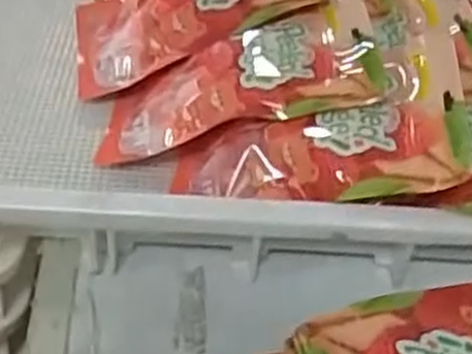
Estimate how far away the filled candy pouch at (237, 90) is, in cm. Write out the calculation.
Opposite edges: (107, 124), (379, 52)
Real size: about 21.3 cm
Size in the image = sqrt((379 - 107)^2 + (124 - 52)^2) = 281 px
Focal length: about 810 px
Depth = focal length * real size / size in the image = 810 * 21.3 / 281 = 61.4 cm
